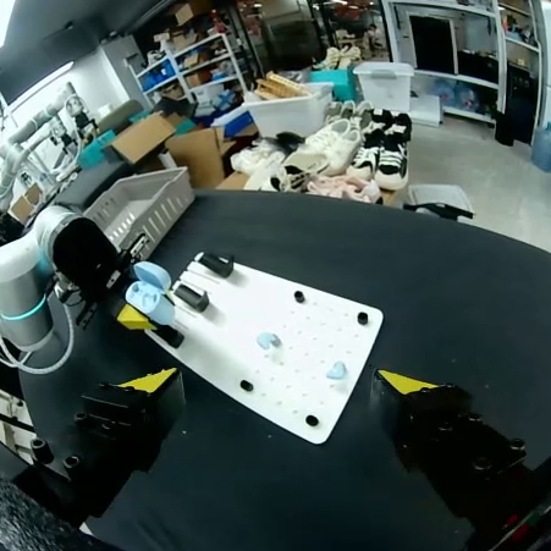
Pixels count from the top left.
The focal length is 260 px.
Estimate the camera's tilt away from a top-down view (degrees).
40
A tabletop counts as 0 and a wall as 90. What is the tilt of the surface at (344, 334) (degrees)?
0
